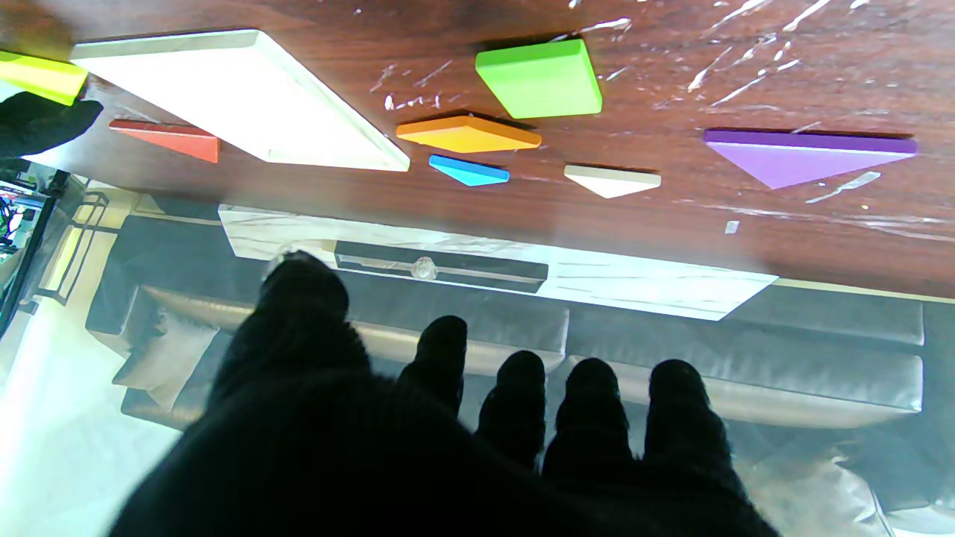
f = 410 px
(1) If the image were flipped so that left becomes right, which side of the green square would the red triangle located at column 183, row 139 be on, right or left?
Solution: right
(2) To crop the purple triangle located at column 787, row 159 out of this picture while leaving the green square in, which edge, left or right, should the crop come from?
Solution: right
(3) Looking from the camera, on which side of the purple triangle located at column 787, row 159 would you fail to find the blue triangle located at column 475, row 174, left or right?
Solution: right
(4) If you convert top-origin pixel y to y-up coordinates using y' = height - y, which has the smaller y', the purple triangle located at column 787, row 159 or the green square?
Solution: the purple triangle
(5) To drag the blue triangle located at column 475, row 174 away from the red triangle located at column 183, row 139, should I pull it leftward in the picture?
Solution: no
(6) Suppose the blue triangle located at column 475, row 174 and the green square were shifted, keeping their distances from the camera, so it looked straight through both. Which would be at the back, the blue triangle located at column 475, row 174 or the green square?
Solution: the blue triangle
